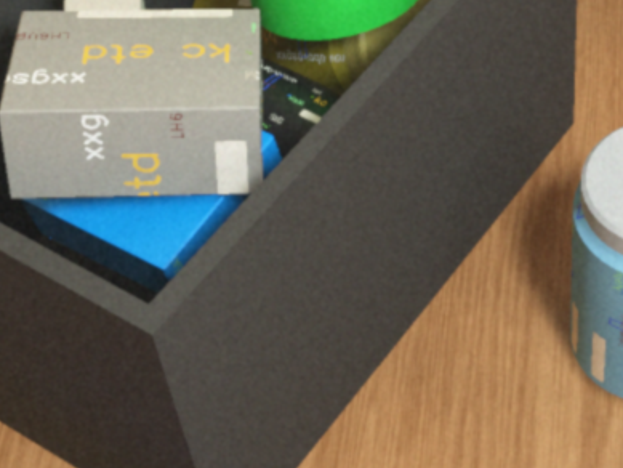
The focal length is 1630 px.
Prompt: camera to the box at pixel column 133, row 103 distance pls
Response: Around 652 mm.

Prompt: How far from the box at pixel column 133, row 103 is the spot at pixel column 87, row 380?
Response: Around 112 mm.

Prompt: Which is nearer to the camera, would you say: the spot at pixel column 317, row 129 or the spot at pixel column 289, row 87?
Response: The spot at pixel column 317, row 129.

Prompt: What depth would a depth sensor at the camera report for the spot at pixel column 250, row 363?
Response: Around 659 mm.

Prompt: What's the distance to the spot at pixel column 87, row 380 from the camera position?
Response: Around 662 mm.

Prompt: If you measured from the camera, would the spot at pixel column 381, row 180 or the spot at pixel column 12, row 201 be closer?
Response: The spot at pixel column 381, row 180.

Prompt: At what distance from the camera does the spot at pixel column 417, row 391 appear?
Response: Around 761 mm.

